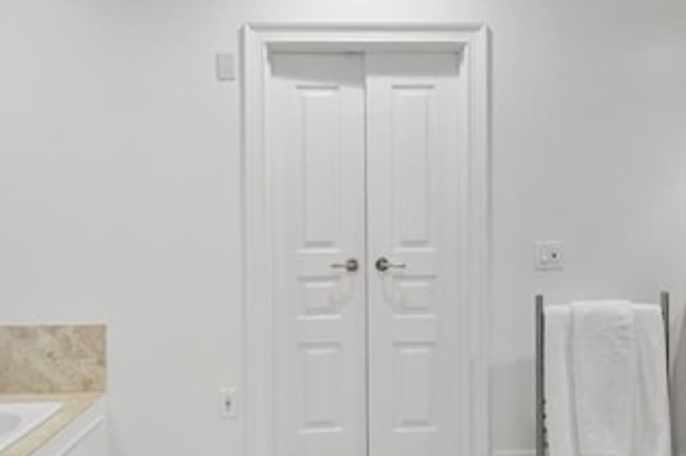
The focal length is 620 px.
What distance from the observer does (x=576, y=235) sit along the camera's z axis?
270 cm

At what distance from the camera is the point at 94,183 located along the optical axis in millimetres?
2648

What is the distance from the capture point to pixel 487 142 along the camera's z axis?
2.67 meters

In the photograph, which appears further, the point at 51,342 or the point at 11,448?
the point at 51,342

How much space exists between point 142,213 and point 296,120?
0.79 meters

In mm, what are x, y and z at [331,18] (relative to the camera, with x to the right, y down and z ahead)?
(-48, -910, 2633)

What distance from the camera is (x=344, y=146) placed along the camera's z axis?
2814 mm

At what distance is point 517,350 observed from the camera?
2723mm

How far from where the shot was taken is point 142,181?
2652 mm

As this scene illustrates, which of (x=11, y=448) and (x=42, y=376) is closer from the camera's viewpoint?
(x=11, y=448)

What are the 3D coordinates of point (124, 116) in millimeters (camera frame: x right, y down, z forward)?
(-926, -482, 2637)

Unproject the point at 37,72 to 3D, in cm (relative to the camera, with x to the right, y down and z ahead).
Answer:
(-129, -66, 262)

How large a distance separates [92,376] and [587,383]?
2.07m

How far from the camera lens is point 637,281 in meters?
2.72

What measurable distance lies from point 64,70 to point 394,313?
1.79 m

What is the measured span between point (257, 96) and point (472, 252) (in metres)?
1.15

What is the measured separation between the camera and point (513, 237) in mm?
2698

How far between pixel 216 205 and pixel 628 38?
196cm

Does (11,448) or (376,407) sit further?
(376,407)

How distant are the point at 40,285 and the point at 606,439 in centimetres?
245

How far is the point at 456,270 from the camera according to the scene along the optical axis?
2.82 metres
